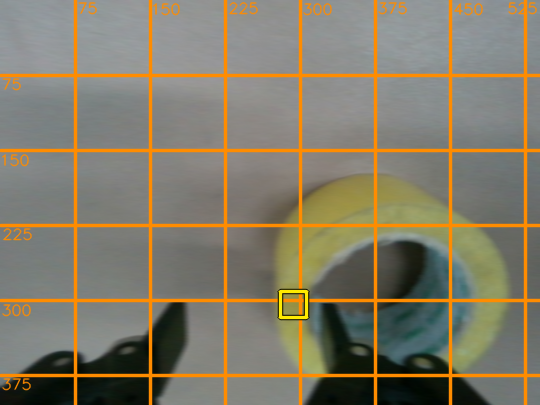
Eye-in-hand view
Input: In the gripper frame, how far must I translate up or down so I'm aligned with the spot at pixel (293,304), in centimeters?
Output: up 2.2 centimeters
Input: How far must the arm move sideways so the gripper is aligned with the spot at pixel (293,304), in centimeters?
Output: right 2.0 centimeters
